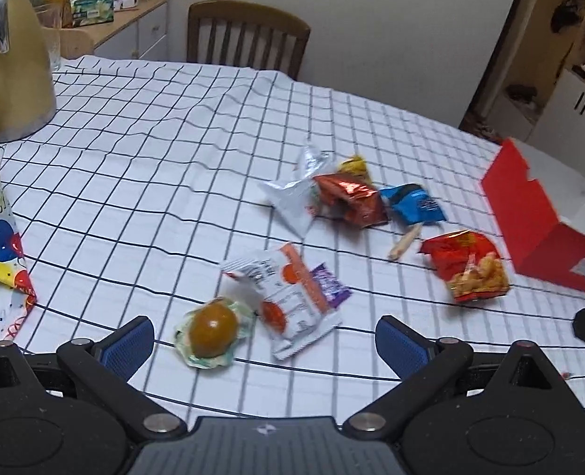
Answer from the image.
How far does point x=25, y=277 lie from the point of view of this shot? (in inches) 10.0 inches
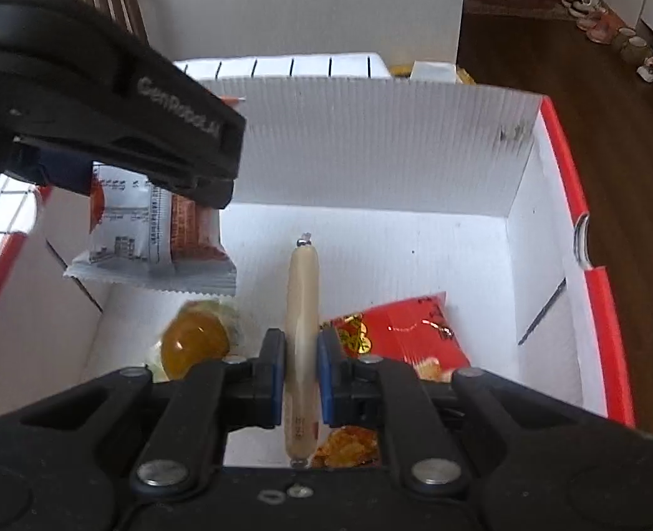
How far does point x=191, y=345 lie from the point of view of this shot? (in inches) 9.3 inches
